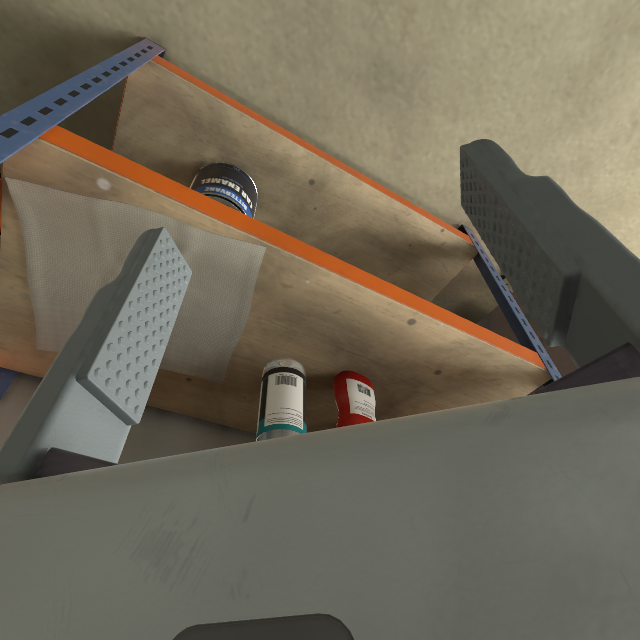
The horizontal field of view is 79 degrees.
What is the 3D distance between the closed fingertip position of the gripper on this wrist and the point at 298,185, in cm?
80.8

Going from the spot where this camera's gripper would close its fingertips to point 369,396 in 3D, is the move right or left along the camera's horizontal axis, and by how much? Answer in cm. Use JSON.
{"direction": "right", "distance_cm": 8.9}

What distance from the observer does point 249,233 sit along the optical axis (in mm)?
506

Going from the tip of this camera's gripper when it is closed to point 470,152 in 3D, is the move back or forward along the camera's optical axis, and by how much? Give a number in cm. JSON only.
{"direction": "back", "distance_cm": 2.1}

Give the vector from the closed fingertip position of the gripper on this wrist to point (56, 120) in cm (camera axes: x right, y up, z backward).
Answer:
(-30.0, 19.2, -30.7)

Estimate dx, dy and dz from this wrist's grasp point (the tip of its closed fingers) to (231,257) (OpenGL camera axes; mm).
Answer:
(-116, 47, -386)

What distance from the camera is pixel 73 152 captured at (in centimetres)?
43.1

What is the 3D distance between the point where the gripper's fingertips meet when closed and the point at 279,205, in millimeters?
831

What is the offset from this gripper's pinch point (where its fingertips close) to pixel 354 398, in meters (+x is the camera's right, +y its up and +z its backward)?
(0.061, -0.169, -0.513)

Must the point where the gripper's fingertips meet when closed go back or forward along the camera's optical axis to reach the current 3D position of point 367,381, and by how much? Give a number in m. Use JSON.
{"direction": "forward", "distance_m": 0.562}

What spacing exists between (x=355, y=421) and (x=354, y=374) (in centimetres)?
9.7

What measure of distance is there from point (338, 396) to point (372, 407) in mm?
62

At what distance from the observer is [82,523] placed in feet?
0.162

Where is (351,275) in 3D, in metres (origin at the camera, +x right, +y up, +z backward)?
(0.046, 0.065, -0.570)

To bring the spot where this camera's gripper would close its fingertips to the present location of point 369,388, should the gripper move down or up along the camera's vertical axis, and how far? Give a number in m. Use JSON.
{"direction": "down", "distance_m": 0.159}

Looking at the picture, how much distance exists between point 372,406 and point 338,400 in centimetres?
6.1

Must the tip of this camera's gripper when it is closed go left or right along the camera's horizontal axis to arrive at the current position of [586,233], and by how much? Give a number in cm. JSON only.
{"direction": "right", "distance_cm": 5.8}

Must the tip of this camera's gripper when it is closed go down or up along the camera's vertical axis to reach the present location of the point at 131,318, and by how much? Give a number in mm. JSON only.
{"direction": "down", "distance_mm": 37}

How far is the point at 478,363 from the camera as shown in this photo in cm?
69.6

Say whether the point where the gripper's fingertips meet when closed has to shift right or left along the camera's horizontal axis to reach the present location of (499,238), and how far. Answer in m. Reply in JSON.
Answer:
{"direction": "right", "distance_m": 0.052}
